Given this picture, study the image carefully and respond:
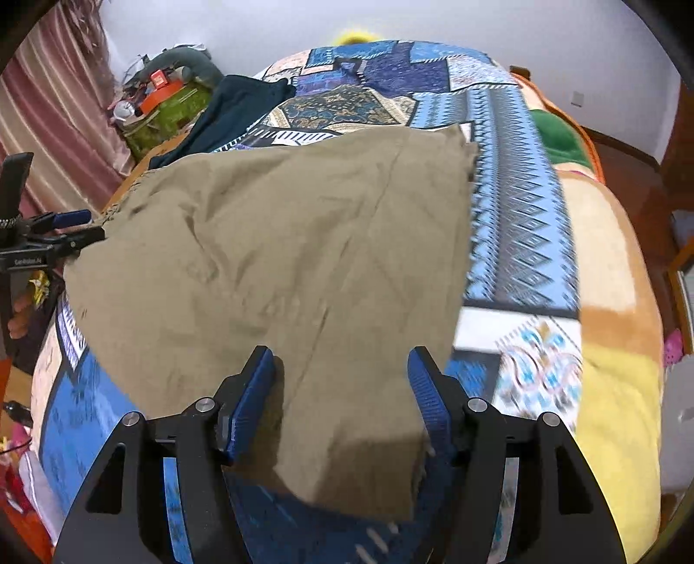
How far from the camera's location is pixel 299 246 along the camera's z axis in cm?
16.3

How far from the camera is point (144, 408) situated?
10.3 centimetres

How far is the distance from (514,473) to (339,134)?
354 mm

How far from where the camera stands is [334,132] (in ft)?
0.97

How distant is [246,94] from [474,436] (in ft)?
2.12

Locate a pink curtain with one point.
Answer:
(57, 109)

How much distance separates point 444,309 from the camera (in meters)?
0.14

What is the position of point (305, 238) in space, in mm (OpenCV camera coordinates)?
(-21, -31, 167)

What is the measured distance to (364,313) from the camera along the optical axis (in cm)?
14.1

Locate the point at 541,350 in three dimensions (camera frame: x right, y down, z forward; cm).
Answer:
(10.0, 3.1, 10.2)

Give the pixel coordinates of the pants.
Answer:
(282, 243)

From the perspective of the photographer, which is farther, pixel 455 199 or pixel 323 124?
pixel 323 124

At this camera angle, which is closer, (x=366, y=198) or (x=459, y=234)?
(x=459, y=234)

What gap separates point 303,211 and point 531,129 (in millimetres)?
289

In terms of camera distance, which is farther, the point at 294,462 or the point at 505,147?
the point at 505,147

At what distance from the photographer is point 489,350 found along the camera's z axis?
0.12 metres

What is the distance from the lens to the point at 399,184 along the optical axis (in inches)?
7.69

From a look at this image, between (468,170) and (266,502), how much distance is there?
254 mm

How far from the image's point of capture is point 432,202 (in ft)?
0.58
